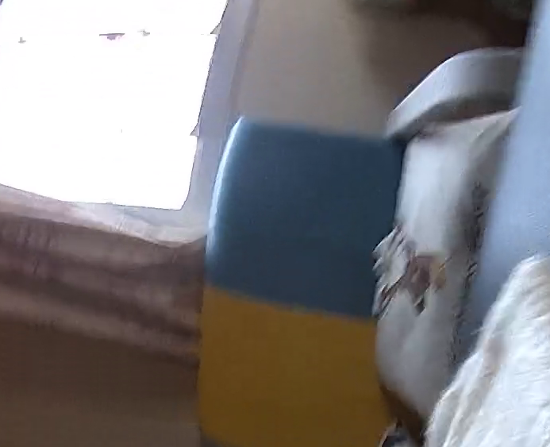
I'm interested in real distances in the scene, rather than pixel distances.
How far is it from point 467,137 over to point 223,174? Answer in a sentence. The distance of point 467,137 from point 223,174 is about 55.8 centimeters.
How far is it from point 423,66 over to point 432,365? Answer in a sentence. The distance of point 423,66 from point 432,365 is about 80.1 centimeters.
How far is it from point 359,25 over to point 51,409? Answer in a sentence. The distance of point 359,25 from point 51,409 is about 144.9 centimeters.
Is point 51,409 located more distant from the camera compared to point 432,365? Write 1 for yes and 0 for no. 1
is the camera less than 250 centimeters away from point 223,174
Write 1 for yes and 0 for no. 1
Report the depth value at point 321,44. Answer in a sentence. Point 321,44 sits 123.7 centimeters from the camera.
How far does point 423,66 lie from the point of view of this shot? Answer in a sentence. Point 423,66 appears at a camera distance of 117.1 centimeters.
